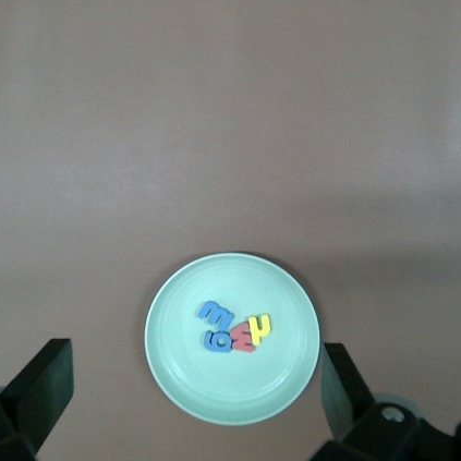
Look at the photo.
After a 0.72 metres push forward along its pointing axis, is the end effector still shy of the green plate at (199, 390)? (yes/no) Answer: no
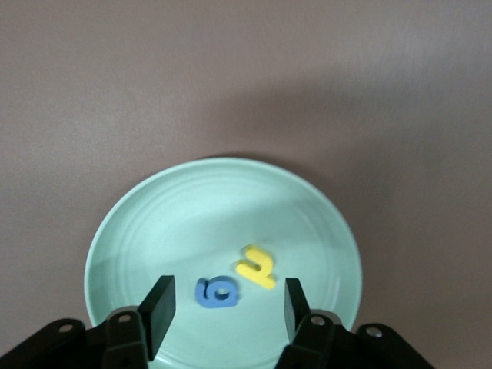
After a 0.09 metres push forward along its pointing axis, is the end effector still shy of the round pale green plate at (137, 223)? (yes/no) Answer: no
